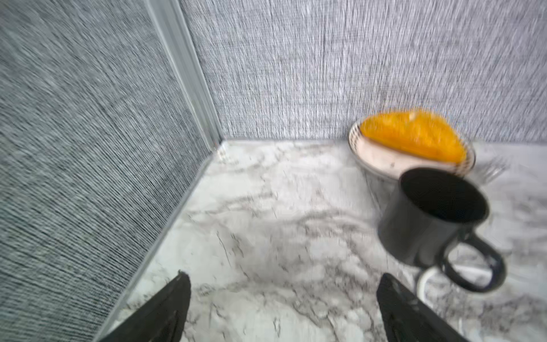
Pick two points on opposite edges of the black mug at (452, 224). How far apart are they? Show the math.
Real size ≈ 9.5 cm
Opposite edges: (436, 264), (470, 183)
Apparent size = √((470 - 436)² + (264 - 183)²) = 88 px
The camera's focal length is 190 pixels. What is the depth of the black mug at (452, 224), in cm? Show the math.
Depth = focal length · real size / apparent size = 190 · 9.5 / 88 = 20.5 cm
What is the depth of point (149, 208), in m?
0.35
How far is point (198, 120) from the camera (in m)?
0.47
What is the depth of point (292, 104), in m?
0.45
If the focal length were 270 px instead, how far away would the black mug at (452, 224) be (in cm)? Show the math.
Depth = focal length · real size / apparent size = 270 · 9.5 / 88 = 29.1 cm
